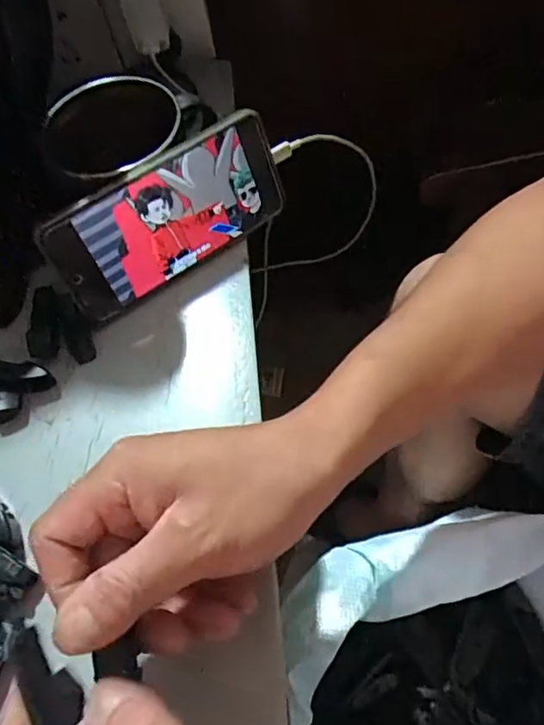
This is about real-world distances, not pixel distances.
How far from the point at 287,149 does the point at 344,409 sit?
220 mm

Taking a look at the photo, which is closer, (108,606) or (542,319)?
(108,606)

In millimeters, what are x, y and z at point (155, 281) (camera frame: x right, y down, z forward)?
(-78, -55, 387)

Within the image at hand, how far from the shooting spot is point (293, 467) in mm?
241

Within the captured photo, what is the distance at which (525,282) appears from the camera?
30.8 cm

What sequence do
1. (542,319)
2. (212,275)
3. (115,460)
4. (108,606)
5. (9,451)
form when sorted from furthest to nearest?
(212,275), (9,451), (542,319), (115,460), (108,606)

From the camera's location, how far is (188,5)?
502 mm

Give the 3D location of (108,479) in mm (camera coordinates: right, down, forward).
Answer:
(-66, 47, 233)

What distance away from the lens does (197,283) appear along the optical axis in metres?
0.396

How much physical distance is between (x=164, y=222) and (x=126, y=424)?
132 mm

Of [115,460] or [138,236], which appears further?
[138,236]

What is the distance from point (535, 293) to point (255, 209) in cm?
19.4

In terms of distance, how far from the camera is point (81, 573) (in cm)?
23.2

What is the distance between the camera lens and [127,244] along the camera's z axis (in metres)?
0.368

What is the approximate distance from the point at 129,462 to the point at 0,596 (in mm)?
126

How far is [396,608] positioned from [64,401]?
268 millimetres

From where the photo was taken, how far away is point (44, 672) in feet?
0.728

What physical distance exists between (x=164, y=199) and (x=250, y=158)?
0.215 ft

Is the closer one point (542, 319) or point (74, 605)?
point (74, 605)

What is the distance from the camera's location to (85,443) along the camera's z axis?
1.137 ft

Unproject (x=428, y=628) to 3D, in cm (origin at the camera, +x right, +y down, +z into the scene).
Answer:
(12.2, 20.9, 45.3)

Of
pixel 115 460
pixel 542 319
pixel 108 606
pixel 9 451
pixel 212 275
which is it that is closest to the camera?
pixel 108 606

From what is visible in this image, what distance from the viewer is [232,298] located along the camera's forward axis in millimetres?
390
